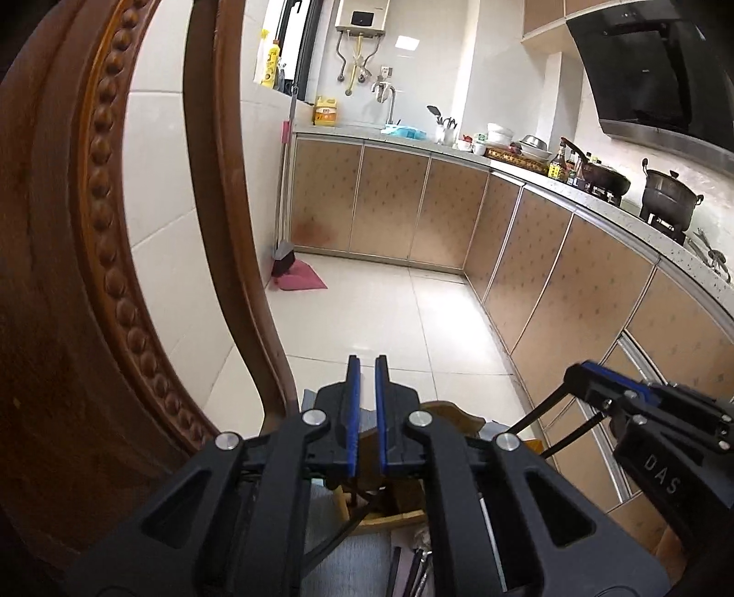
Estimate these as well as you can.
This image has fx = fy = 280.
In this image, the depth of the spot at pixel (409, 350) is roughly 1142 mm.
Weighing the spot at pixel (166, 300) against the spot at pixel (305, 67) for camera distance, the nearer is the spot at pixel (166, 300).
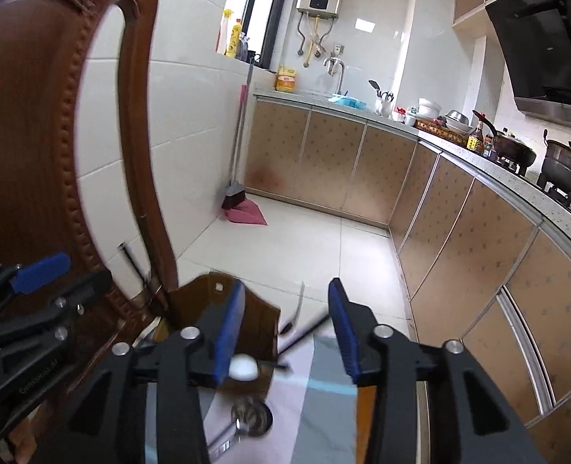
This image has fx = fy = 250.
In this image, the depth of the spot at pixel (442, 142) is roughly 987 mm.
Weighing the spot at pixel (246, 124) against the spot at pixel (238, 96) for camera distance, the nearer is the spot at pixel (238, 96).
